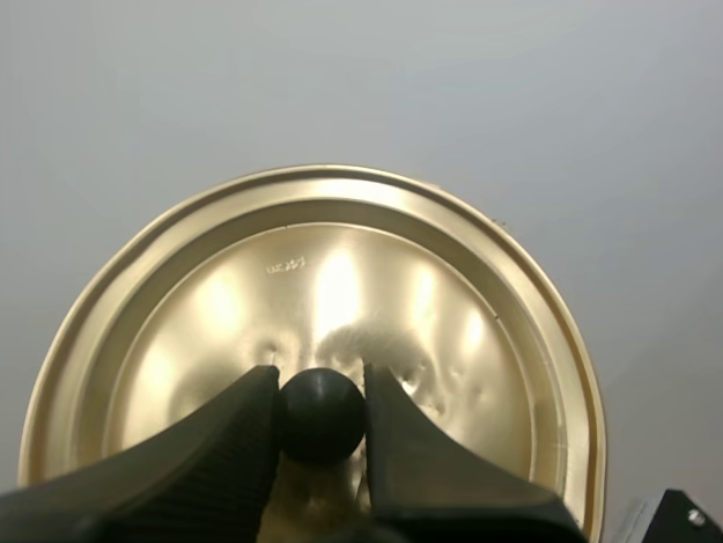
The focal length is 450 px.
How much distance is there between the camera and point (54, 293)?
34.5 centimetres

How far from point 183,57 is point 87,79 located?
7.1 centimetres

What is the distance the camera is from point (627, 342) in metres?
0.419

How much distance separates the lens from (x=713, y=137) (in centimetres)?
38.9

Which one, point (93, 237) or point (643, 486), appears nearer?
point (93, 237)

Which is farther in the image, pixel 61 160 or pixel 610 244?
pixel 610 244

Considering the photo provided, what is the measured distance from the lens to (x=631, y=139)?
1.241 feet

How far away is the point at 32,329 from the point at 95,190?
0.118m

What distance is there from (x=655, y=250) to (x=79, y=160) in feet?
1.603

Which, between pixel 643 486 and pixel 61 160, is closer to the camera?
pixel 61 160

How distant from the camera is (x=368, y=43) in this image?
348mm

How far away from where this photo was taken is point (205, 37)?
33.6cm

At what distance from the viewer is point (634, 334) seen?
418mm

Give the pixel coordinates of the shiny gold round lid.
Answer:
(327, 285)

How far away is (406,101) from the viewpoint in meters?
0.356

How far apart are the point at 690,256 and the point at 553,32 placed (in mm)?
240

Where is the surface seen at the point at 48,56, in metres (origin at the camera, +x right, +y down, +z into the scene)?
(-0.225, -0.154, 0.324)

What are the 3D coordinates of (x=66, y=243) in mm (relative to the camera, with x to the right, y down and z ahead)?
(-223, -21, 342)
